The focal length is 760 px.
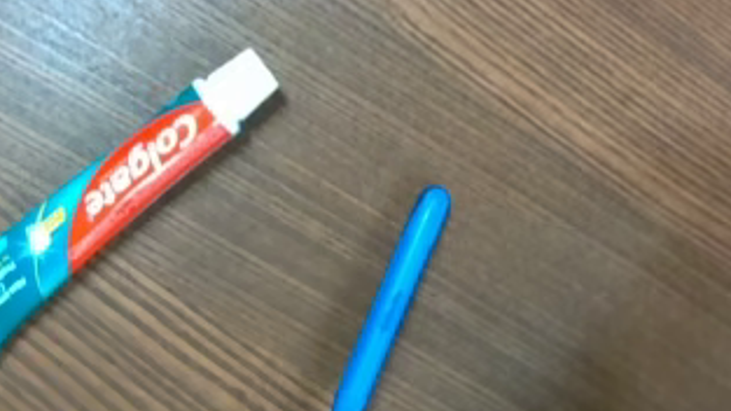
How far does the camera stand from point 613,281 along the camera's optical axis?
0.922 ft

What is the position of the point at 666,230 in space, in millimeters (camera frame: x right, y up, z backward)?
(106, -9, -282)

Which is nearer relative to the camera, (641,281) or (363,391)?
(363,391)

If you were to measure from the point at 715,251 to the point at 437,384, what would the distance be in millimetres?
110

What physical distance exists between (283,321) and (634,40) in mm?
156

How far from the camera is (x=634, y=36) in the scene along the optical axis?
0.28m

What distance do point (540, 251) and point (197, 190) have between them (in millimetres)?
124

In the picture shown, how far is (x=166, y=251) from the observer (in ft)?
0.87

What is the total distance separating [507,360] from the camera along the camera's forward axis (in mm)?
279

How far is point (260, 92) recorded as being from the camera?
0.820 feet

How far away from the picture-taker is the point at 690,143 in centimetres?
28.2

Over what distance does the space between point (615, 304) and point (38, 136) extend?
0.701 feet

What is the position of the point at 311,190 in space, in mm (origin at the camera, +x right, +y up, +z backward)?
(-20, 5, -268)

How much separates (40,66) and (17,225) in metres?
0.06

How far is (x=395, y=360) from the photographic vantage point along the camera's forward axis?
27.4cm

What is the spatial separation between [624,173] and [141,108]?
6.74 inches

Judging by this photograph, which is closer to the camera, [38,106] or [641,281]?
[38,106]

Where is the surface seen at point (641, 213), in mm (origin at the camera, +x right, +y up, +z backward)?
(97, -4, -281)

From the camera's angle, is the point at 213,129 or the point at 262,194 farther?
the point at 262,194

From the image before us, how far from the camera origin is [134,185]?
244mm

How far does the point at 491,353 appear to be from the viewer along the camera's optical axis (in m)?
0.28
